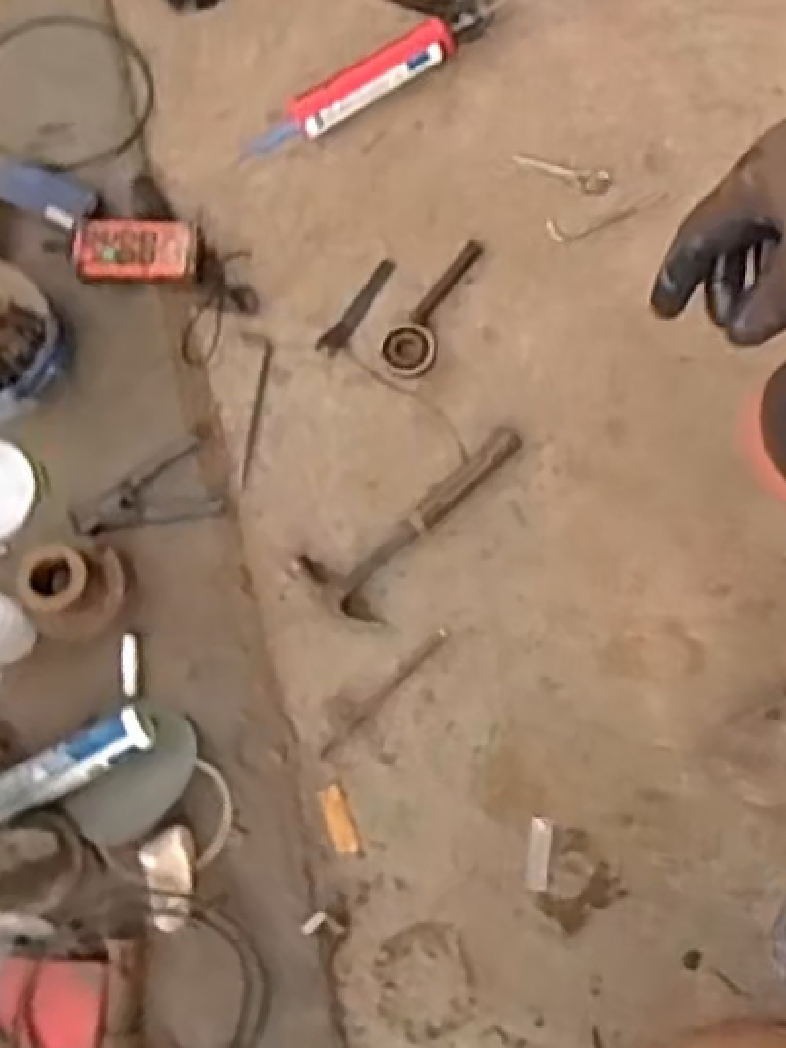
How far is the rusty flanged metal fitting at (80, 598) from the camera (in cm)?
134.8
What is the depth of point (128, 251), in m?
1.50
